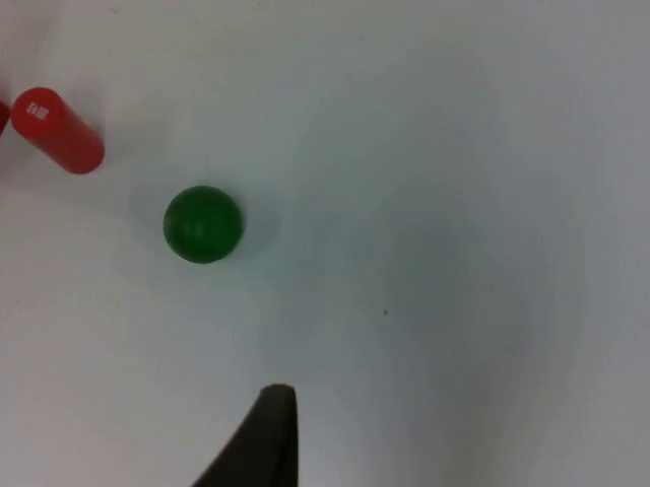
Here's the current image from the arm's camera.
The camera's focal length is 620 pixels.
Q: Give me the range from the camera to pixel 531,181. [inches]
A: Around 14.9 in
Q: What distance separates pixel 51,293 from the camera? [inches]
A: Around 14.5 in
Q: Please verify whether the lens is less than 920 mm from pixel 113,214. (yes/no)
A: Yes
